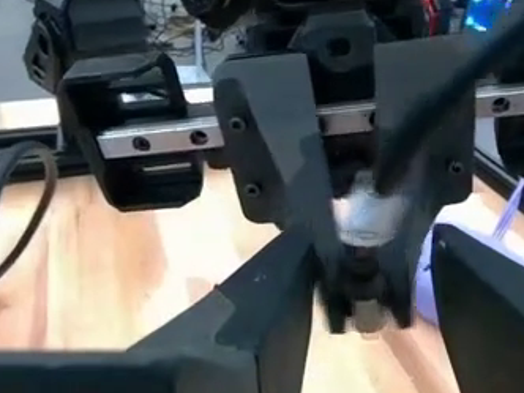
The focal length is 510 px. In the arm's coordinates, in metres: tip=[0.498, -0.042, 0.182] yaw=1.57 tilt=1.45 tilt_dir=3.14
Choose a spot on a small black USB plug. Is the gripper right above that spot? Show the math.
Small black USB plug: at (360, 295)
Where the gripper would land: (375, 244)
Error right in the picture ≈ -0.002 m
Error up in the picture ≈ -0.009 m
Picture right, in the arm's axes = (cos(yaw), sin(yaw)) = (cos(1.57), sin(1.57)) = (0.001, 1.000)
Picture up, in the arm's axes = (-sin(yaw), cos(yaw)) = (-1.000, 0.001)
Move = error right * picture right + error up * picture up = -0.002 * (0.001, 1.000) + (-0.009) * (-1.000, 0.001) = (0.009, -0.002) m
Target = tip + move = (0.498, -0.042) + (0.009, -0.002) = (0.507, -0.044) m
Length of the move = sqrt(0.009^2 + (-0.002)^2) = 0.009 m
Lined up (within 0.02 m)? 0.009 < 0.02, so yes
